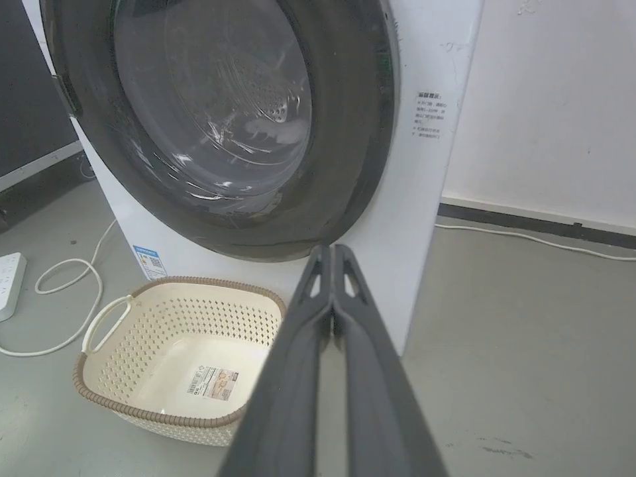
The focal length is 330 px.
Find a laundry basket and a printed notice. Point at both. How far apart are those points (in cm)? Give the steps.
Laundry basket: at (168, 371), depth ≈ 61.9 cm
Printed notice: at (212, 383), depth ≈ 59.9 cm
Gap in the image plane ≈ 9.2 cm
Depth gap = 61.9 - 59.9 = 2.0 cm
Distance = √(gap in the image plane² + depth gap²) = √(9.2² + 2.0²) = 9.4 cm
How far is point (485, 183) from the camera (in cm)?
90.4
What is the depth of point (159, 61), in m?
0.456
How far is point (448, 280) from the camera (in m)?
0.798
